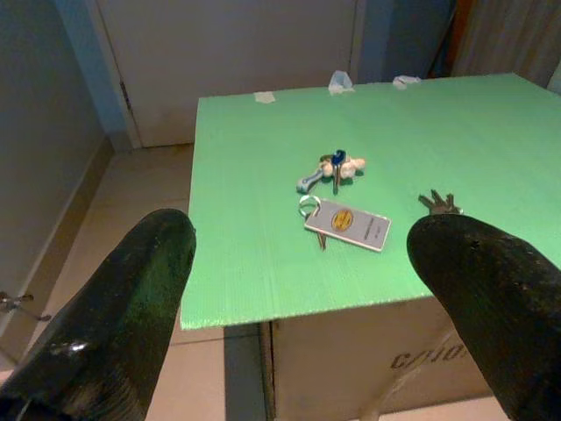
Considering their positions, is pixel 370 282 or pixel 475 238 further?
pixel 370 282

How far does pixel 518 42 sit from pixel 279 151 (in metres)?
0.742

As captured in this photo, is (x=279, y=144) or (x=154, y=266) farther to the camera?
(x=279, y=144)

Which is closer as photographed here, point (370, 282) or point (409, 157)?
point (370, 282)

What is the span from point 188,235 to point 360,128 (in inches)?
18.65

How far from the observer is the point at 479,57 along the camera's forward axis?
38.49 inches

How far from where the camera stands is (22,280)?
2.777ft

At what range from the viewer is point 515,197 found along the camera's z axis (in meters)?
0.399

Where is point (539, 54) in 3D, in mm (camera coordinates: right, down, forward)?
(579, -338, 790)

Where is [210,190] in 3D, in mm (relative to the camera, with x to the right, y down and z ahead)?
(-83, -19, 427)

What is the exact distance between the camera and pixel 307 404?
1.817 ft

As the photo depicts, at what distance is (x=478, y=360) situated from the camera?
0.257ft

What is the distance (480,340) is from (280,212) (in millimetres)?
318

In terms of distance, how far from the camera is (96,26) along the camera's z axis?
1.148m

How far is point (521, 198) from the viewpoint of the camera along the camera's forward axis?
39.7 centimetres

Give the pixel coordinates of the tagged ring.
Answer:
(346,224)

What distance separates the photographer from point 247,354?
0.810 meters

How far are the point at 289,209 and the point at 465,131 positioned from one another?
31.2cm
